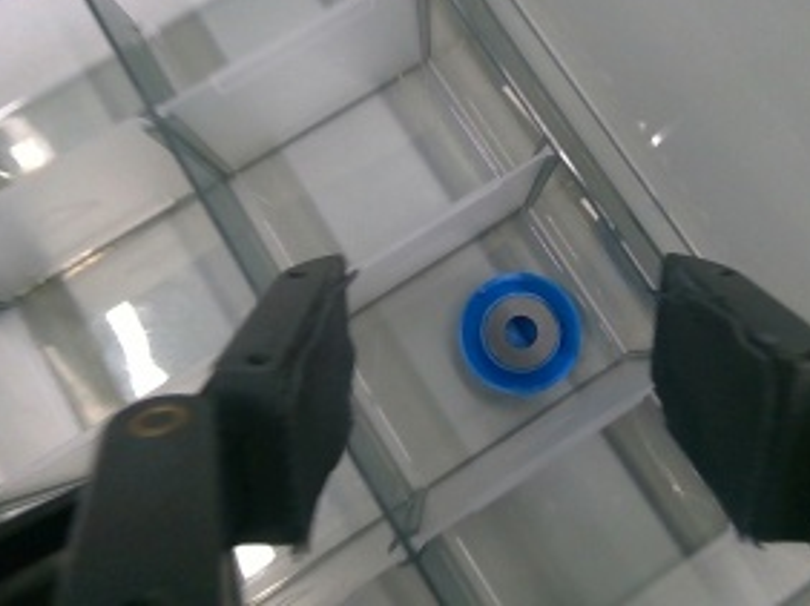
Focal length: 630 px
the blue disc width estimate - 3 centimeters
